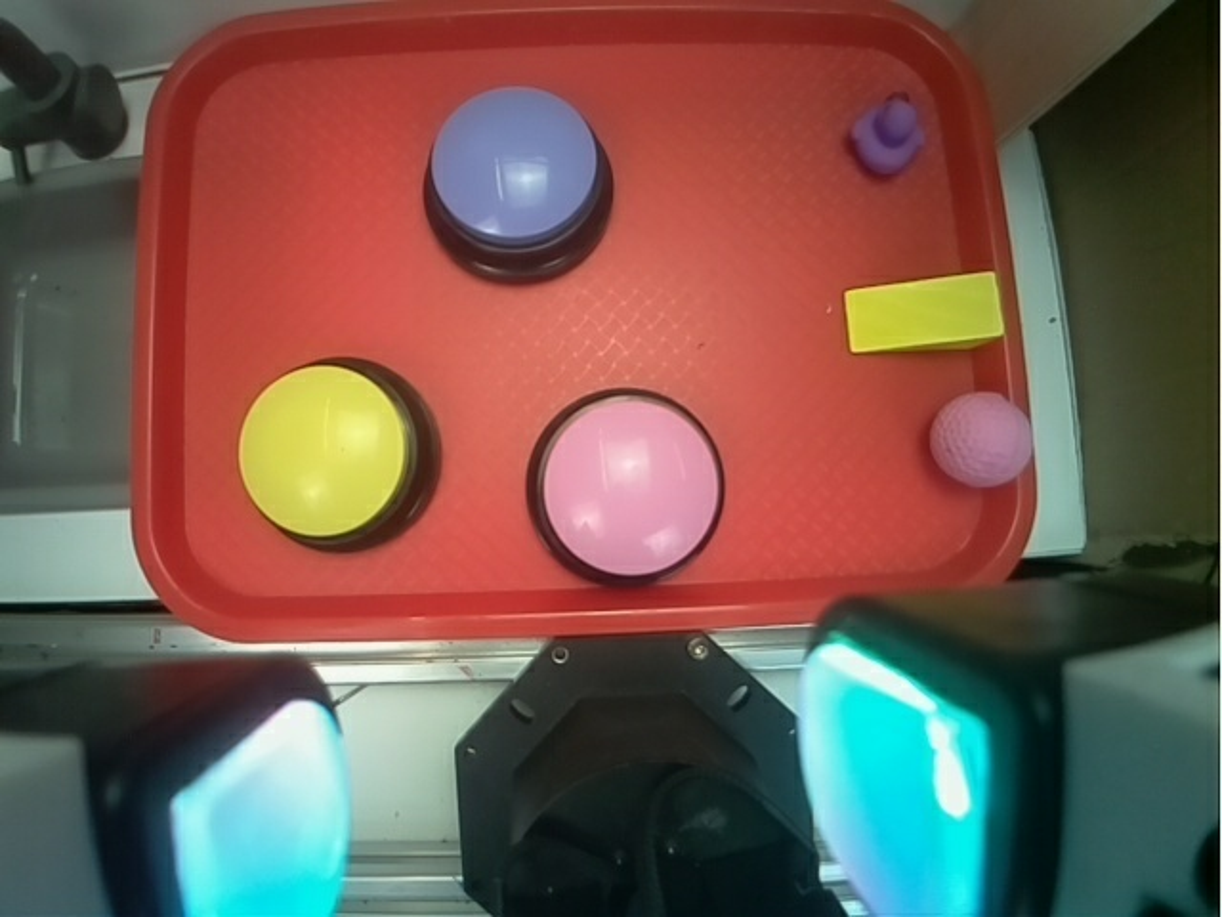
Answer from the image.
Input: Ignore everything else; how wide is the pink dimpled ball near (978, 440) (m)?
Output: 0.042 m
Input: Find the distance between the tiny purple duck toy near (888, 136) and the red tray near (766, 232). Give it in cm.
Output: 7.2 cm
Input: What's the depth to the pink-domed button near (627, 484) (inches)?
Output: 10.4 in
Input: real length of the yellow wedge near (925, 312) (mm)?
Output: 69 mm
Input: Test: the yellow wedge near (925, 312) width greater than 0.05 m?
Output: no
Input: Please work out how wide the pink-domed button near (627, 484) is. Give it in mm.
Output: 83 mm
